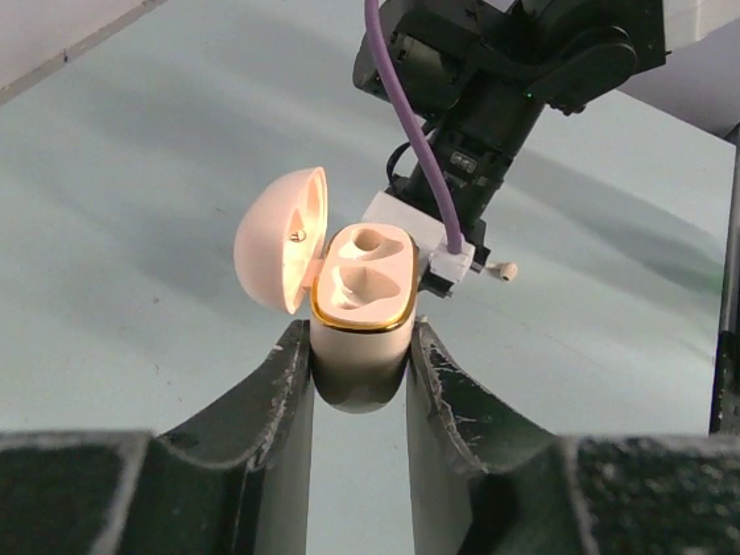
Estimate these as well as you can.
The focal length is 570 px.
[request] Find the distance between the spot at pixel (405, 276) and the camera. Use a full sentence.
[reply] Looking through the camera, the spot at pixel (405, 276) is about 12.6 cm away.
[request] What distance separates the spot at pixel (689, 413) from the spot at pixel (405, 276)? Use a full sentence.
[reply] The actual distance between the spot at pixel (689, 413) and the spot at pixel (405, 276) is close to 46.8 cm.
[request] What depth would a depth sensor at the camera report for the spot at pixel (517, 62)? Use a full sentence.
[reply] The spot at pixel (517, 62) lies at roughly 30.7 cm from the camera.
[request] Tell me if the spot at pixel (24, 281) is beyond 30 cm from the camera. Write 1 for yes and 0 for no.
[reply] 1
